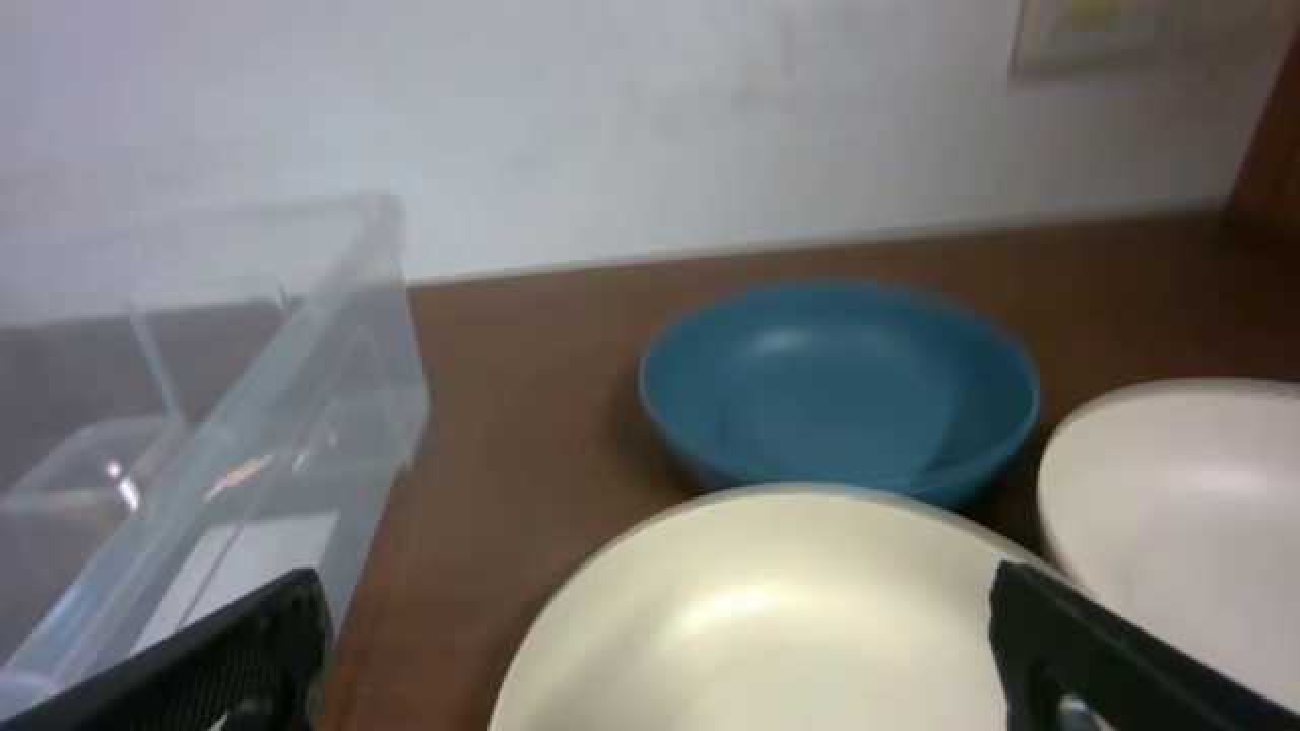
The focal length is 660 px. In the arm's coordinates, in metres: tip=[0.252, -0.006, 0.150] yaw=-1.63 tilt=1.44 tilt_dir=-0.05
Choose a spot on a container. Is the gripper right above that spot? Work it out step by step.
Container: at (224, 423)
Going straight down, the gripper lands: below the picture
Gap right in the picture ≈ -0.133 m
Gap up in the picture ≈ 0.099 m
Picture right, in the arm's axes = (cos(yaw), sin(yaw)) = (cos(-1.63), sin(-1.63)) = (-0.059, -0.998)
Picture up, in the arm's axes = (-sin(yaw), cos(yaw)) = (0.998, -0.059)
Move = gap right × picture right + gap up × picture up = -0.133 × (-0.059, -0.998) + 0.099 × (0.998, -0.059) = (0.107, 0.127) m
Goal = tip + move = (0.252, -0.006) + (0.107, 0.127) = (0.359, 0.121) m
Length of the move = √(0.107² + 0.127²) = 0.166 m
Lined up (within 0.02 m)? 0.166 ≥ 0.02, so no
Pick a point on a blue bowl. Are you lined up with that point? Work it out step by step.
Blue bowl: at (823, 382)
Going straight down, the gripper lands: below the picture
Gap right in the picture ≈ 0.096 m
Gap up in the picture ≈ 0.285 m
Picture right, in the arm's axes = (cos(yaw), sin(yaw)) = (cos(-1.63), sin(-1.63)) = (-0.059, -0.998)
Picture up, in the arm's axes = (-sin(yaw), cos(yaw)) = (0.998, -0.059)
Move = gap right × picture right + gap up × picture up = 0.096 × (-0.059, -0.998) + 0.285 × (0.998, -0.059) = (0.279, -0.113) m
Goal = tip + move = (0.252, -0.006) + (0.279, -0.113) = (0.531, -0.119) m
Length of the move = √(0.279² + (-0.113)²) = 0.301 m
Lined up (within 0.02 m)? 0.301 ≥ 0.02, so no
